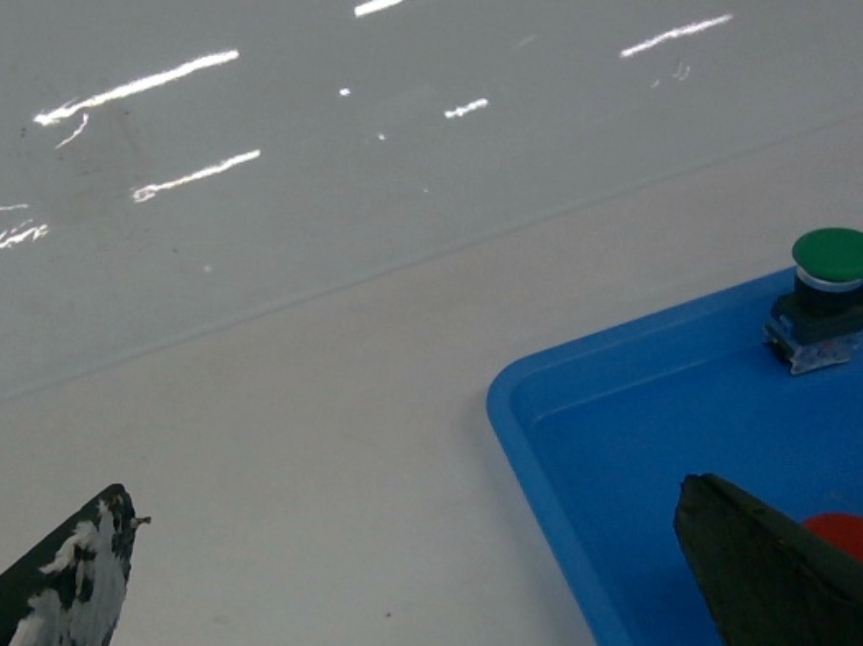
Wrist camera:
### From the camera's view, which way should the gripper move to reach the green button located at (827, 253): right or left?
right

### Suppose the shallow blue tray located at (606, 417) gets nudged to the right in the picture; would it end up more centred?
no

